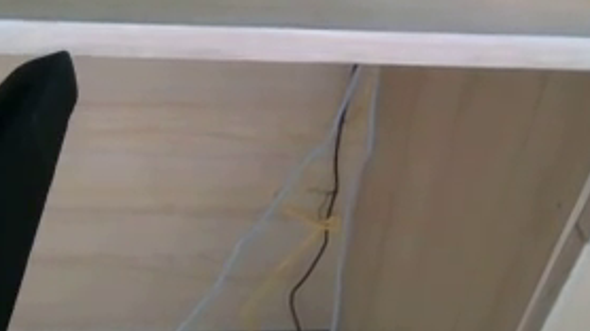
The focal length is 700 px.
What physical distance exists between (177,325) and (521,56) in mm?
1002

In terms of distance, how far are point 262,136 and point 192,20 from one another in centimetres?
64.2

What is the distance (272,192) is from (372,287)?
0.669 feet

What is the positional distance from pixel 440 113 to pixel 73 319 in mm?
805

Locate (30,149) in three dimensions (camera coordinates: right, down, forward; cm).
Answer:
(-4.2, -0.3, 11.0)

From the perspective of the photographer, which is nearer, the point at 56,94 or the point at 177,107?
the point at 56,94

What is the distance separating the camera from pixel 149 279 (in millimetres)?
1136

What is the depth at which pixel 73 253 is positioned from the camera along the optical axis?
1.082 meters

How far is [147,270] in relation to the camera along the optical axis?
1120 millimetres

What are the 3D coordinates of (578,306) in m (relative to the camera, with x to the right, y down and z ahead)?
(0.196, 0.097, 0.488)

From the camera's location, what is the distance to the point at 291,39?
30.4 centimetres

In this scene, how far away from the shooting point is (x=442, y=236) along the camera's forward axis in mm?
672

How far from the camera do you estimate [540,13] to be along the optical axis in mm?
331

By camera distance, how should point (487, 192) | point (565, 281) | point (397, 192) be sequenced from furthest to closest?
point (397, 192) → point (487, 192) → point (565, 281)

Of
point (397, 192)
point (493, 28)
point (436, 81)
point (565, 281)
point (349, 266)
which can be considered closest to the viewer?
point (493, 28)

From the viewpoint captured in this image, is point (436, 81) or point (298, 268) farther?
point (298, 268)

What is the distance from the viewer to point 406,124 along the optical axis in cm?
76.2

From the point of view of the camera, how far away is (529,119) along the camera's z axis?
19.57 inches

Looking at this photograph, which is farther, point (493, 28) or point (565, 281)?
point (565, 281)

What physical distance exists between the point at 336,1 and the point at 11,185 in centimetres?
24.9

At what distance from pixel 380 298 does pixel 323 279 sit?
0.242 meters

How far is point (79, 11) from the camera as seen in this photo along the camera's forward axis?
0.302 m

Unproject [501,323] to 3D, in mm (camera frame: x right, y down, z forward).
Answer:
(161, 123, 552)
